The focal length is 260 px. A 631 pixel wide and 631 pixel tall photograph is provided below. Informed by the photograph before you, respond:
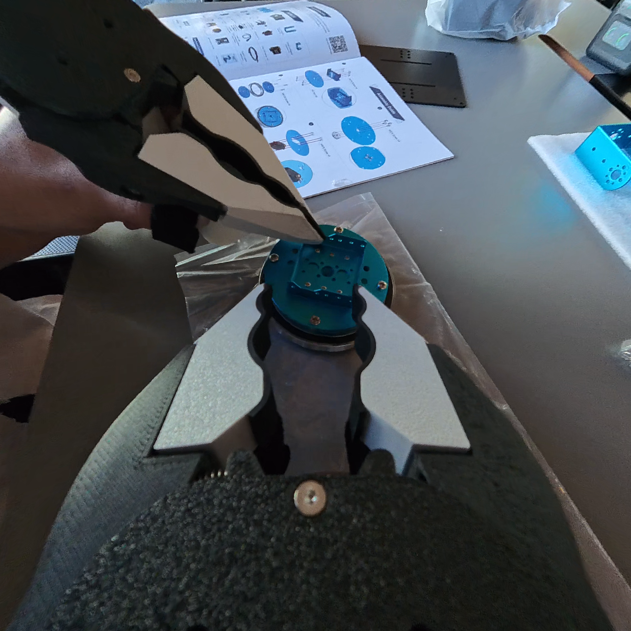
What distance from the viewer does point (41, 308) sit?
0.721 ft

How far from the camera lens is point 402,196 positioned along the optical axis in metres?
0.245

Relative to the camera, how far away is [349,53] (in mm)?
347

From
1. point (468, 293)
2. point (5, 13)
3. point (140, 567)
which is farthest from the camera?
point (468, 293)

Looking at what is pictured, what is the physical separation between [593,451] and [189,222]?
27.0 cm

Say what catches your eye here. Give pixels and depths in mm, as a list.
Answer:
- bracket (307, 269): 169 mm
- disc (338, 321): 158 mm
- black plate (423, 75): 338 mm

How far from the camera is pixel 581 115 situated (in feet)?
1.015

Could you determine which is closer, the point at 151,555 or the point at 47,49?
the point at 151,555

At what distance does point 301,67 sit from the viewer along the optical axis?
13.20 inches

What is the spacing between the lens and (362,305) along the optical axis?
0.390ft

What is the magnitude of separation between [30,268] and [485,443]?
0.498m

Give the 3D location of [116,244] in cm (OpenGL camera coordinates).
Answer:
(-16.0, 5.7, -21.2)

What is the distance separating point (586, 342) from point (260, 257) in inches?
9.63

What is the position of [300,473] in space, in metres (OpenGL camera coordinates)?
(-0.008, -0.088, -0.148)

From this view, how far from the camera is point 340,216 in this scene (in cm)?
23.1

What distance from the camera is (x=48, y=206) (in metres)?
0.151

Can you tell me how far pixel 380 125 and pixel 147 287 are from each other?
0.943 feet

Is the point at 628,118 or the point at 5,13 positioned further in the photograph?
the point at 628,118
